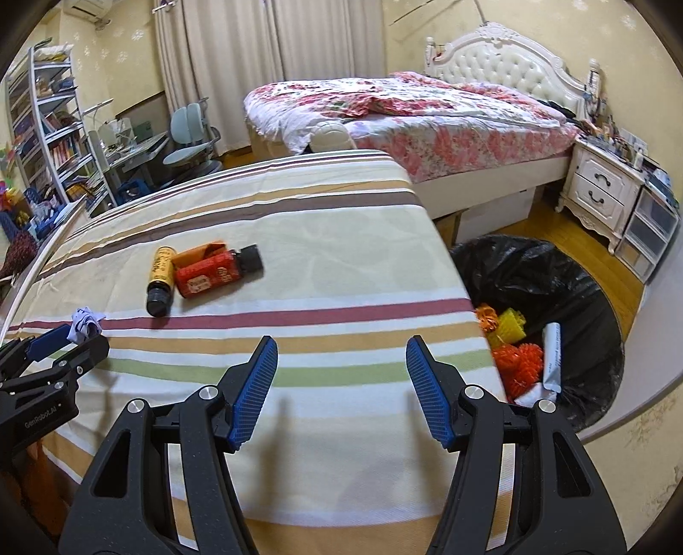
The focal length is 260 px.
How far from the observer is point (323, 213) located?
0.250 metres

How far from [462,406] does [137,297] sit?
0.260 metres

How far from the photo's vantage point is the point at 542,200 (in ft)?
4.566

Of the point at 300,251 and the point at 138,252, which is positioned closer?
the point at 300,251

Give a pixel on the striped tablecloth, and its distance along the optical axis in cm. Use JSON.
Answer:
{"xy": [299, 239], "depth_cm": 22.5}

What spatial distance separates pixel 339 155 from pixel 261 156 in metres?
1.715

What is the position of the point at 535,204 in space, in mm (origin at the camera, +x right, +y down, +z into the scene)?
(1286, -485, 1356)

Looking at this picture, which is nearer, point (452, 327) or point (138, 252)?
point (452, 327)

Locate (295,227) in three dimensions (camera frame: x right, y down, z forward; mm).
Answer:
(-42, -46, 237)

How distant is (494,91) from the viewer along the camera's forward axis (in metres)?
1.249

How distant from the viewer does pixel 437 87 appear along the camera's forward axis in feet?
5.050

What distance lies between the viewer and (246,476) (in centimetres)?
9.6

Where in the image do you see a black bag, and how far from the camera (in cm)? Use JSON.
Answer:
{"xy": [555, 281], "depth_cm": 27.7}

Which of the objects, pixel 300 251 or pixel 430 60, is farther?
pixel 430 60

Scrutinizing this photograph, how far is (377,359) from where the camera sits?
0.141 m

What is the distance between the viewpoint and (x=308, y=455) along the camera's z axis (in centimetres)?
10.5

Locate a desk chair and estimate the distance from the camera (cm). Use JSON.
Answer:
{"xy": [187, 128], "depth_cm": 182.0}

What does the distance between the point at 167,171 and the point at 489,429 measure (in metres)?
3.031

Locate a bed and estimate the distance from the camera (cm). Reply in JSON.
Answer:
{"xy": [406, 110], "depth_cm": 64.7}

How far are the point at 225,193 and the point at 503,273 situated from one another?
15.50 inches

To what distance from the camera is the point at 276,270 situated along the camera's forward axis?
0.650 ft

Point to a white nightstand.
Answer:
[598, 187]
